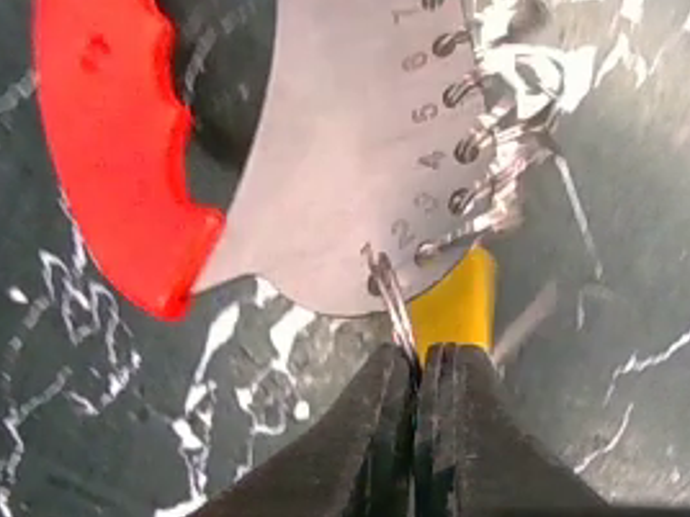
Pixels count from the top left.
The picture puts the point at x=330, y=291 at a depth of 0.230 m.
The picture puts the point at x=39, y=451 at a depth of 0.255 m.
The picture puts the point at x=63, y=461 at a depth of 0.254 m.
